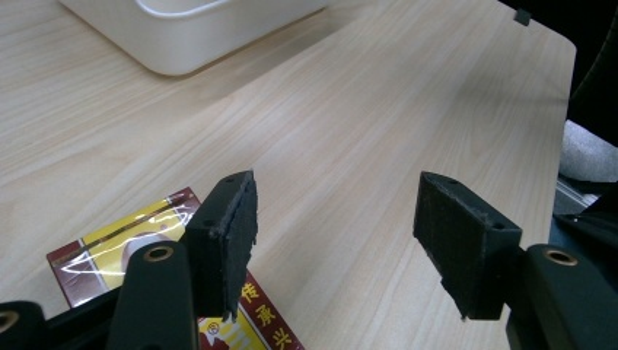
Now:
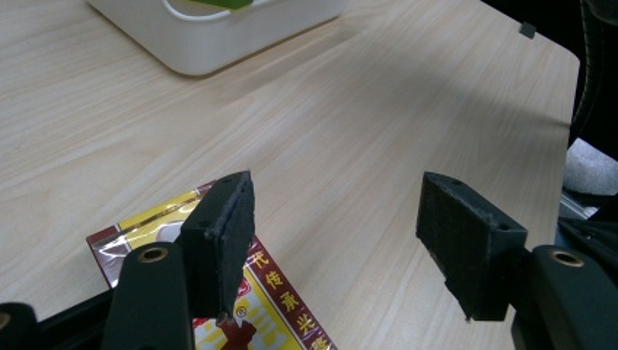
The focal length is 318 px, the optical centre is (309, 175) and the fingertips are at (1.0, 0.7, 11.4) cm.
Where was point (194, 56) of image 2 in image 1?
[173, 54]
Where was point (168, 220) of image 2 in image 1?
[136, 233]
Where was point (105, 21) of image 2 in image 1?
[77, 19]
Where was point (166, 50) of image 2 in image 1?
[143, 49]
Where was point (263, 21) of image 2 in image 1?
[245, 15]
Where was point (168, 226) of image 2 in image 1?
[136, 239]
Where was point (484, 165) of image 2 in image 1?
[476, 160]
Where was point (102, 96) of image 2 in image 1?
[73, 100]
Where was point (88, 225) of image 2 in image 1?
[55, 238]
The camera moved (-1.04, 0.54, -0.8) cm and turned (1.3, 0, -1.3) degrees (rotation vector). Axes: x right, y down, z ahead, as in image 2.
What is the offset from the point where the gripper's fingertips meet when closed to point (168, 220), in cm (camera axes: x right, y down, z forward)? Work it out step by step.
Match in image 1: (136, 233)
Lens distortion: small
With the camera's turn undone = (136, 233) rotated by (-1.3, 0, 1.3) degrees = (134, 237)
Shift in x = 134 - 168 = -34 px
Pixels from centre = 134 - 309 = -175 px
Depth = (focal length × move right - pixels from centre × move ahead) / shift = (318 × (-1.04) - (-175) × (-0.8)) / (-34) = (-330.72 - 140) / (-34) = -470.72 / (-34) = 13.8 cm
Right of the camera = (x - centre x) × depth / focal length = (168 - 309) × 13.8 / 318 = -6.1 cm
Down from the camera = (y - centre y) × depth / focal length = (220 - 175) × 13.8 / 318 = 2.0 cm
Offset = (right, down, depth) - fingertips = (-6.1, 2.0, 13.8) - (1.0, 0.7, 11.4) = (-7.1, 1.3, 2.4) cm
Between the fingers? no
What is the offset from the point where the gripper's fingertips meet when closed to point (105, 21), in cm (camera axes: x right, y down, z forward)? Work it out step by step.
Match in image 1: (77, 19)
Lens distortion: small
With the camera's turn undone = (77, 19) rotated by (-1.3, 0, 1.3) degrees = (83, 23)
Shift in x = 83 - 105 = -22 px
Pixels from centre = 83 - 309 = -226 px
Depth = (focal length × move right - pixels from centre × move ahead) / shift = (318 × (-1.04) - (-226) × (-0.8)) / (-22) = (-330.72 - 180.8) / (-22) = -511.52 / (-22) = 23.3 cm
Right of the camera ≈ -15.1 cm
Down from the camera ≈ -11.4 cm
Offset = (right, down, depth) - fingertips = (-15.1, -11.4, 23.3) - (1.0, 0.7, 11.4) = (-16.1, -12.1, 11.9) cm
Between the fingers? no
